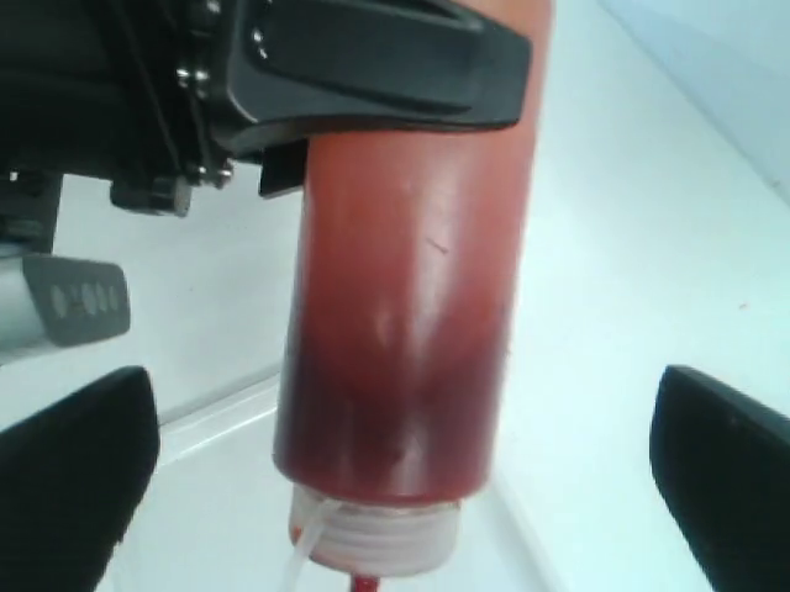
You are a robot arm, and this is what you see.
end effector line-up move for the bottle:
right by 0.2 centimetres; up by 3.7 centimetres
jaw tips to the bottle forward along the gripper's axis:
0.8 centimetres
